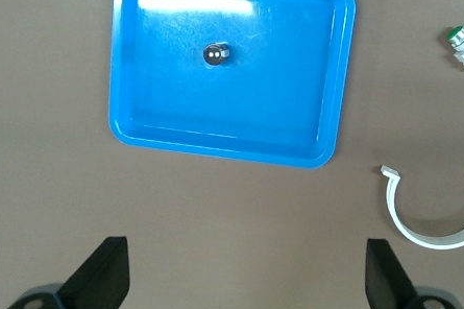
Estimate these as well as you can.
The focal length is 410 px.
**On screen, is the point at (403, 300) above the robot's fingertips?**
No.

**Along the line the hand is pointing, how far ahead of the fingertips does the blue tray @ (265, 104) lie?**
17.5 in.

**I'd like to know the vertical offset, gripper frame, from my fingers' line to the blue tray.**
1.2 in up.

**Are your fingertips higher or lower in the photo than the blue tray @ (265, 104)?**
Lower.

